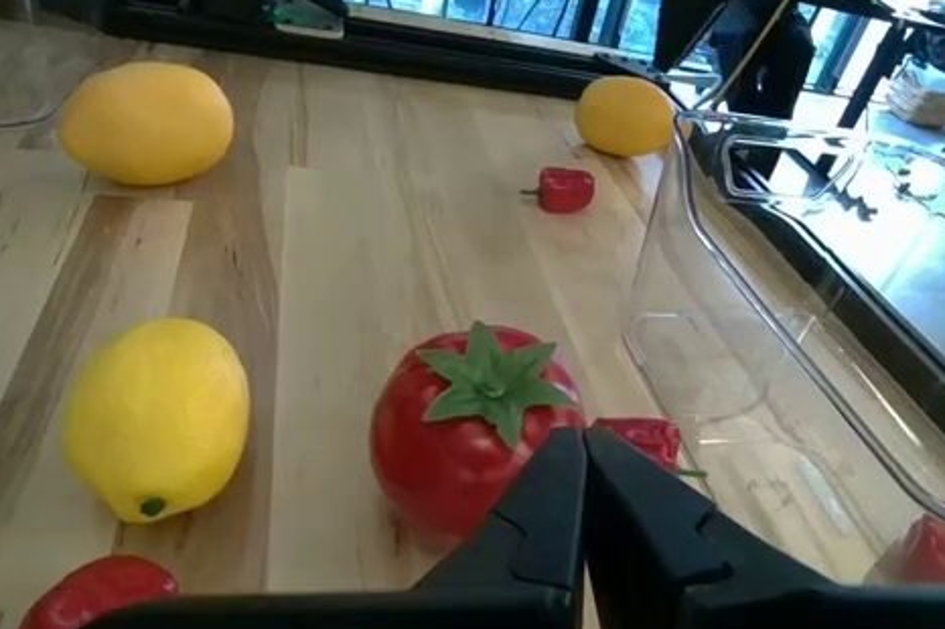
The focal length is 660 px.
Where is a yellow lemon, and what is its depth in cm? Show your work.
Location: (159, 402)
Edge pixels: (99, 351), (226, 484)
Size in the image = √((226 - 99)² + (484 - 351)²) = 184 px
Physical size ≈ 5.5 cm
Depth = focal length × physical size / size in the image = 660 × 5.5 / 184 = 19.7 cm
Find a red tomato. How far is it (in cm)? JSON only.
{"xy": [447, 463], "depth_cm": 18.5}
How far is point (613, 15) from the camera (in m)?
3.21
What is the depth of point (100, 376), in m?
0.19
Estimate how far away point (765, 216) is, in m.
0.47
